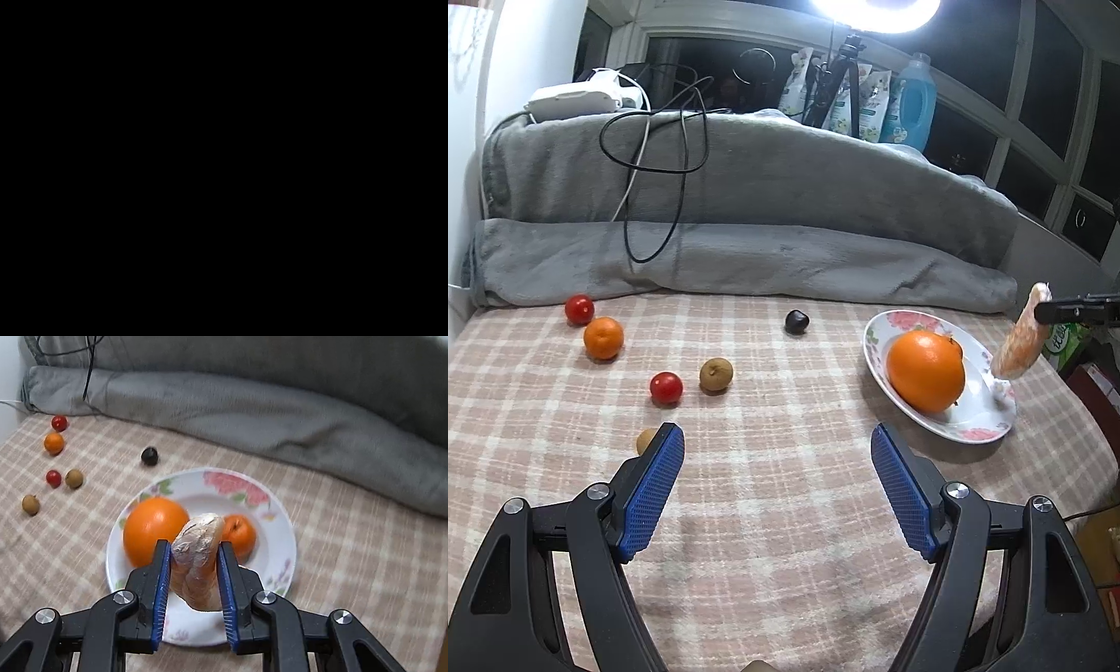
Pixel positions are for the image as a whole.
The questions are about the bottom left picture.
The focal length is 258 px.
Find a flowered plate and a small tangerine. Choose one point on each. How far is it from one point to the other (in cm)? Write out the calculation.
Flowered plate: at (272, 520), depth ≈ 23.5 cm
Small tangerine: at (241, 535), depth ≈ 22.1 cm
Offset in the image plane ≈ 3.5 cm
Depth offset = 23.5 − 22.1 = 1.4 cm
Distance = √(offset in the image plane² + depth offset²) = √(3.5² + 1.4²) = 3.8 cm
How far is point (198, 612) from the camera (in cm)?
20.6
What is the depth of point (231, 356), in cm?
29.3
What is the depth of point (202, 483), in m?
0.28
